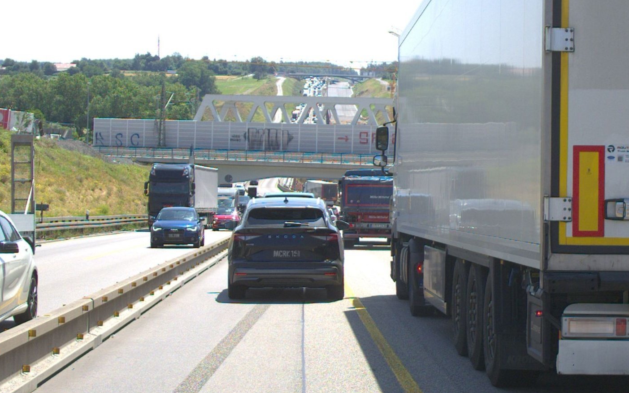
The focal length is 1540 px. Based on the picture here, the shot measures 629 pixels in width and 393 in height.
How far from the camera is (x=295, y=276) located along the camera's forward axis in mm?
22835

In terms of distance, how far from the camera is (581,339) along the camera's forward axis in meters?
9.22

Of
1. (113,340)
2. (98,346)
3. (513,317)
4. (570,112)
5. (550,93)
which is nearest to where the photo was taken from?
(570,112)

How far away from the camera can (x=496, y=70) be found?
12.8 metres

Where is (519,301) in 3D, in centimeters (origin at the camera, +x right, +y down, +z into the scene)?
(155, 79, 1158)

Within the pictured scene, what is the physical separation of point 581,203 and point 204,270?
21573mm

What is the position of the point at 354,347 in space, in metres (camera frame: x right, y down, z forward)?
(0.41, 1.56, 15.95)

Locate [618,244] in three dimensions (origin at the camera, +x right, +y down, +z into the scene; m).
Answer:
(1.79, 0.28, 9.02)

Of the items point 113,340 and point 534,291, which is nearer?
point 534,291

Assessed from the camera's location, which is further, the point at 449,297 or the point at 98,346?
the point at 449,297

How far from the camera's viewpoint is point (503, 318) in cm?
1298

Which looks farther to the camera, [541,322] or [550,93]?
[541,322]

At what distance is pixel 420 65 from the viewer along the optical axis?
72.0ft

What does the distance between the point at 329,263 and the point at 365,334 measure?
5419 mm

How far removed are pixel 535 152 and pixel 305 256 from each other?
12693mm

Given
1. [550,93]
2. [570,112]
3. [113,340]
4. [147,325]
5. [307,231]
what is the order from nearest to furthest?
[570,112] → [550,93] → [113,340] → [147,325] → [307,231]

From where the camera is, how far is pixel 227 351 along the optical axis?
1539 cm

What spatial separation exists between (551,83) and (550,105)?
175 millimetres

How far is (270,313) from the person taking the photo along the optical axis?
67.1 feet

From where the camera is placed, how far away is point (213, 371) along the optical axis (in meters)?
13.6

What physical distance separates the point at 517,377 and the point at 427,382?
47.4 inches

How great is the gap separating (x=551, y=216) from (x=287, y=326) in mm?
8976

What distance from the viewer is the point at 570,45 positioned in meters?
9.02
